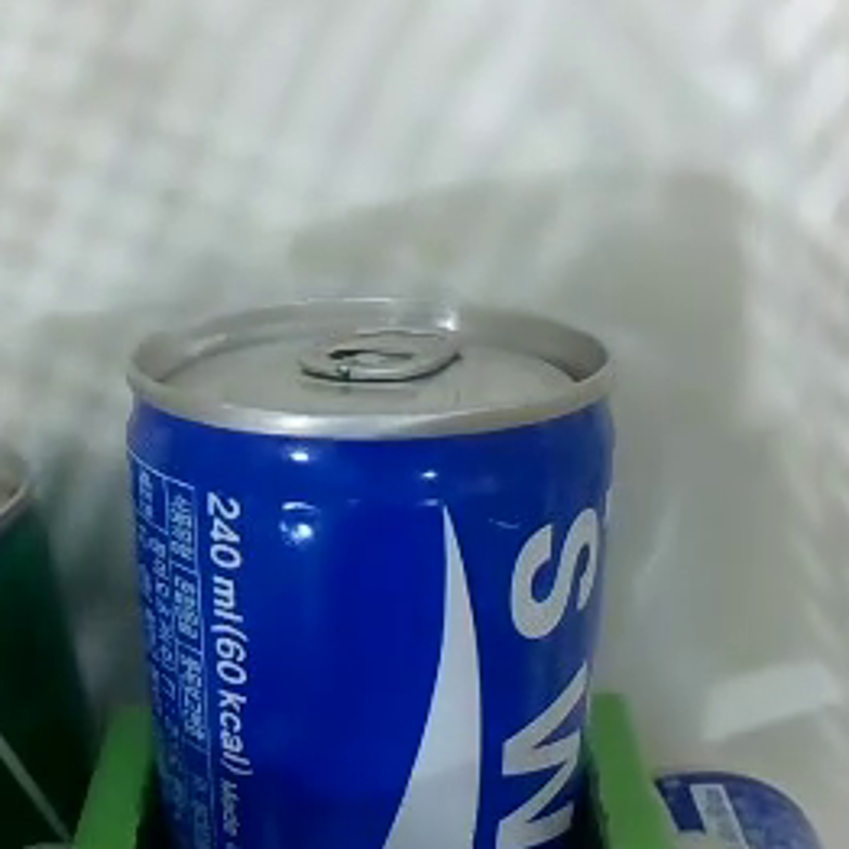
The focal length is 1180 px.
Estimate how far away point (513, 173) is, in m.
0.148
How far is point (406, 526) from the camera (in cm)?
10.3
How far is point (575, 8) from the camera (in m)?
0.140
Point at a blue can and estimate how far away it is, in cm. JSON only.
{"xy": [367, 474], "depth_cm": 10.2}
